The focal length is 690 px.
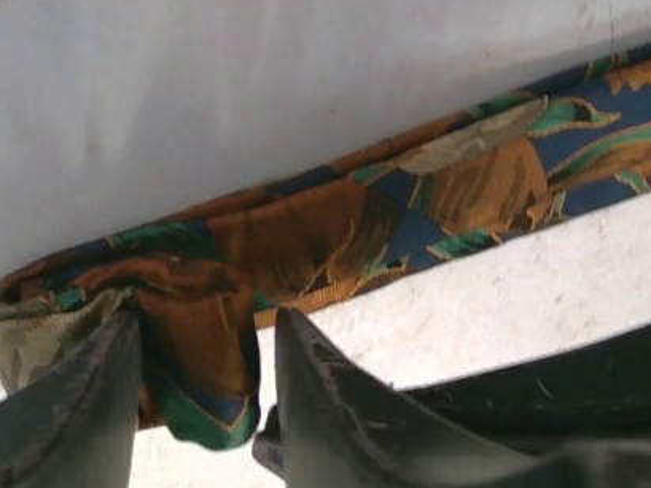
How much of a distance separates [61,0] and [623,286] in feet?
0.747

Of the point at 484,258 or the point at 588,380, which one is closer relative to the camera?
the point at 588,380

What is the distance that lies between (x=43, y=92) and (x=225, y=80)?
39 mm

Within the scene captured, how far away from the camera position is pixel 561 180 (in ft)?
0.655

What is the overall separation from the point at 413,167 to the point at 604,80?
0.215ft

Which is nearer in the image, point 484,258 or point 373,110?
point 373,110

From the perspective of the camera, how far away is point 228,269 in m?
0.151

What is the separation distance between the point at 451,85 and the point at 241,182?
0.061m

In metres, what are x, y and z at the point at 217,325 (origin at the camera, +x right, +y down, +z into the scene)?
(-0.023, 0.017, 0.142)

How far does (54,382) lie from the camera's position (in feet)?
0.306

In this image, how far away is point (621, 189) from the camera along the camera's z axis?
0.738 feet

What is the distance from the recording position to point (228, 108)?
15.0cm

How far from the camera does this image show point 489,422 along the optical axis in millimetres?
124

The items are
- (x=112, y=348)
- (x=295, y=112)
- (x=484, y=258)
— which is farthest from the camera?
(x=484, y=258)

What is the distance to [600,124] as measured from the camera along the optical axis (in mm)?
199

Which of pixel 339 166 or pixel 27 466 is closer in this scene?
pixel 27 466

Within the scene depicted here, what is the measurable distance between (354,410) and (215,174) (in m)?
0.082

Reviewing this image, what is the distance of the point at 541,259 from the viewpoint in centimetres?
23.9

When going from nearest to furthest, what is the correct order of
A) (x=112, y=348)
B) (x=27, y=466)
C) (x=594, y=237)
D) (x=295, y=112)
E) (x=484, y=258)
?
(x=27, y=466)
(x=112, y=348)
(x=295, y=112)
(x=484, y=258)
(x=594, y=237)

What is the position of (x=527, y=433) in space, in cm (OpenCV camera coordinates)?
(3.2, 3.1, 11.9)

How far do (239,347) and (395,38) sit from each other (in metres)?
0.080

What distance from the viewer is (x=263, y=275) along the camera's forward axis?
0.157m

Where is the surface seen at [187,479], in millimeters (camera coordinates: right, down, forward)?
(-42, 71, 204)
